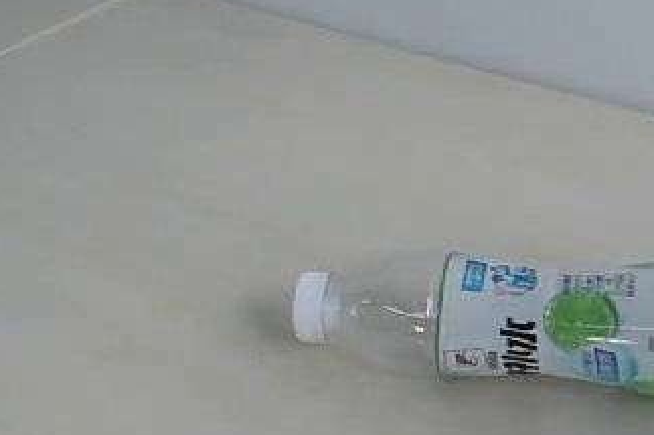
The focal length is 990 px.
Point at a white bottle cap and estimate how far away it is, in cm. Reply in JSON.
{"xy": [312, 286], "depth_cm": 56.3}
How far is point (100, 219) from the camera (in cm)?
72.9
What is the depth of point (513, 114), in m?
0.790
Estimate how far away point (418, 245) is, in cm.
66.9
